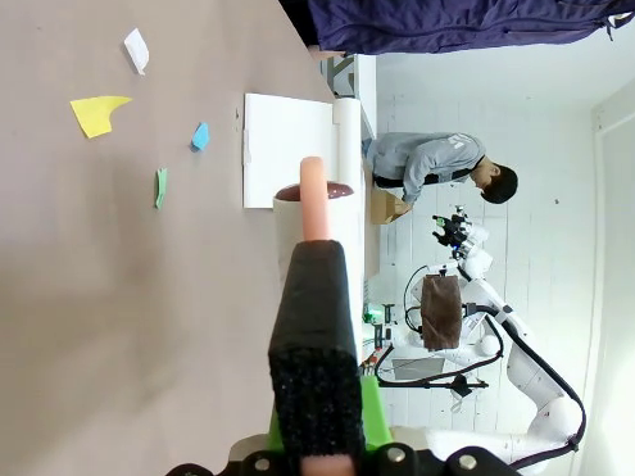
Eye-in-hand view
Check which of the surface at (23, 63) and the surface at (568, 275) is farther from the camera.

Looking at the surface at (23, 63) and the surface at (568, 275), the one further back is the surface at (568, 275).

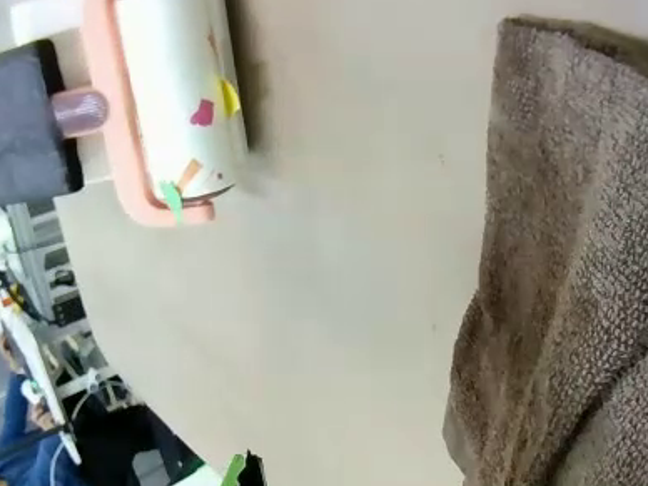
Check which of the surface at (374, 59) and the surface at (608, 303) is farther from the camera.

Looking at the surface at (374, 59) and the surface at (608, 303), the one further back is the surface at (374, 59).

